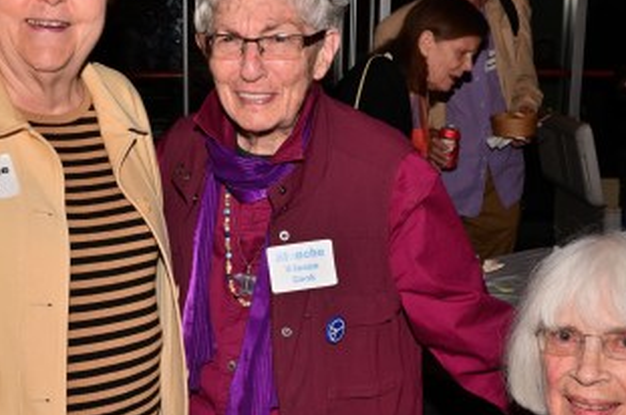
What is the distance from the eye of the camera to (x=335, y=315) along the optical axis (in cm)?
178

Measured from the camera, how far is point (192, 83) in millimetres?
8408

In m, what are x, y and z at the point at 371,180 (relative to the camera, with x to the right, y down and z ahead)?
(0.09, -0.04, 1.82)

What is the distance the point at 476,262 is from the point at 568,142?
233 centimetres

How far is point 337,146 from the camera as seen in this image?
1.84 meters

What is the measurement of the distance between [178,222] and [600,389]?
774mm

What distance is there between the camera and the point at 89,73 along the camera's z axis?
70.1 inches

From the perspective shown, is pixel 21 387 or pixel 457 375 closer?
pixel 21 387

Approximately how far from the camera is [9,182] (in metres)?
1.54

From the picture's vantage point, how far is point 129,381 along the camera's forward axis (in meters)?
1.68

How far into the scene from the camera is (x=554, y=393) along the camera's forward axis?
161 centimetres

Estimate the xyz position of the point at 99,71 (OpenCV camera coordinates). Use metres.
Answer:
(-0.36, -0.23, 1.83)

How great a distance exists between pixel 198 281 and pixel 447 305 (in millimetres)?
421

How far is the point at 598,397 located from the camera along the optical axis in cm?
155

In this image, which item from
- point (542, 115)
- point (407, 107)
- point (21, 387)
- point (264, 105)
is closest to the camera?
point (21, 387)

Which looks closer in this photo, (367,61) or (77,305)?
(77,305)

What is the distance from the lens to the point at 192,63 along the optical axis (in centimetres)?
838

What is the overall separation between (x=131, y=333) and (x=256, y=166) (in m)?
0.36

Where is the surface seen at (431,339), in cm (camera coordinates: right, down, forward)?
(20, 22, 187)

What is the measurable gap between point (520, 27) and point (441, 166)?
4.80 feet

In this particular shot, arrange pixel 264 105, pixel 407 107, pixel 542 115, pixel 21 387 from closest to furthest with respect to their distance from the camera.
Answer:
pixel 21 387 < pixel 264 105 < pixel 407 107 < pixel 542 115

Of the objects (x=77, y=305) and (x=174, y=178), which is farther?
(x=174, y=178)

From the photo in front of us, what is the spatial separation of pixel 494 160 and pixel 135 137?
2730 millimetres
